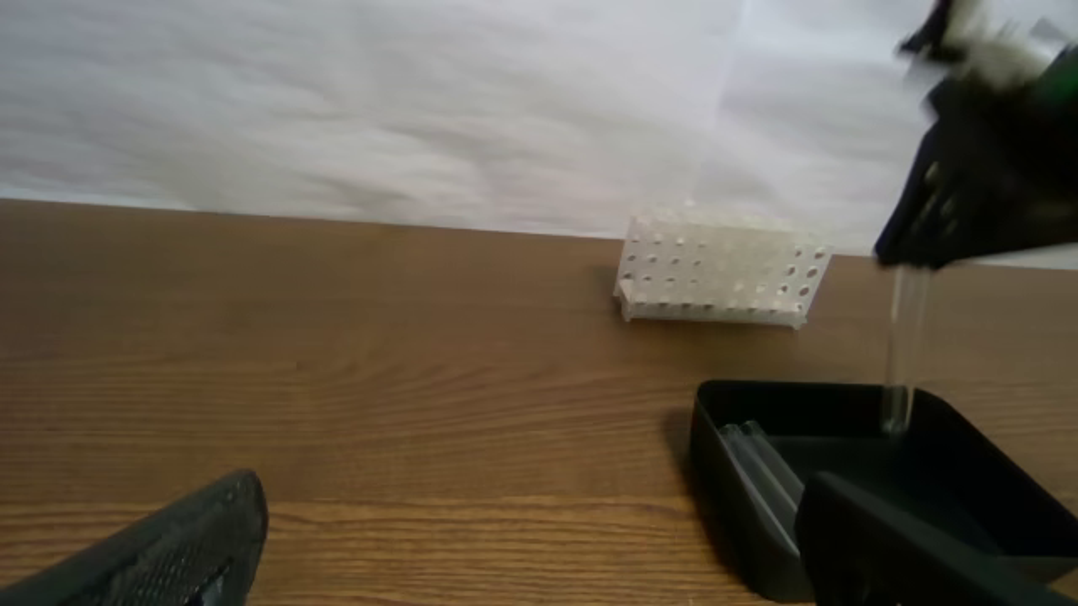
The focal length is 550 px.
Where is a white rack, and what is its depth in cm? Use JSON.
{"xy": [721, 275], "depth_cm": 48.8}
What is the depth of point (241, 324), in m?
0.424
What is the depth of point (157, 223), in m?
0.553
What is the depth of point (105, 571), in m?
0.063
